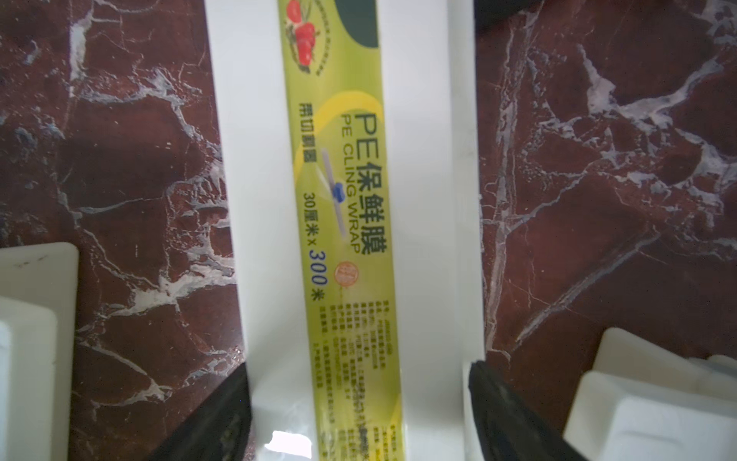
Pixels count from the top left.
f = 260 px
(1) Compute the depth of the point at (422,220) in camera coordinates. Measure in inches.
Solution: 3.3
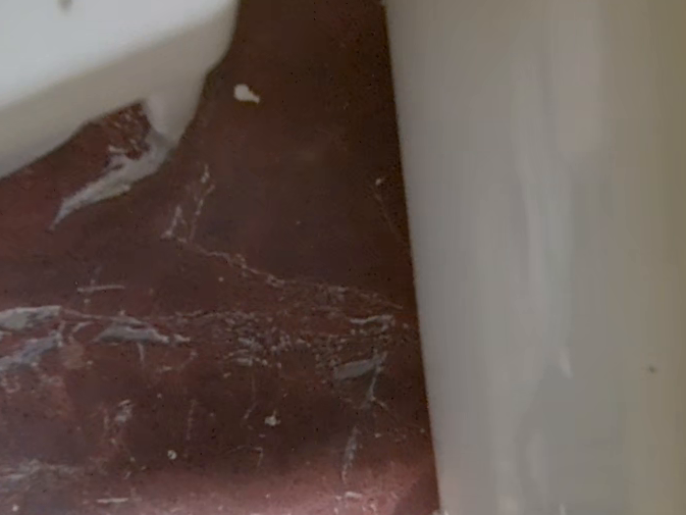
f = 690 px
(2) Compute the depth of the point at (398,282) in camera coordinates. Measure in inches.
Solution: 6.4
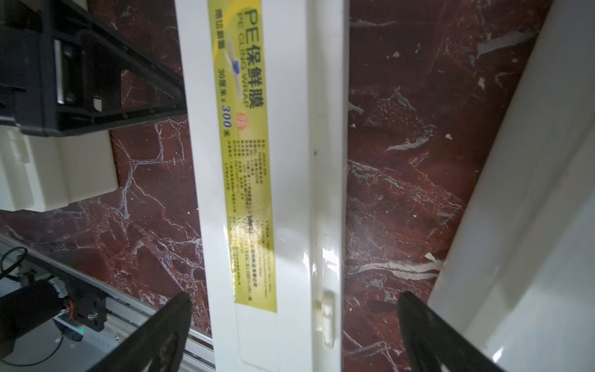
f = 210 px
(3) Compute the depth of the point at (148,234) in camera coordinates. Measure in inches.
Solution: 11.3
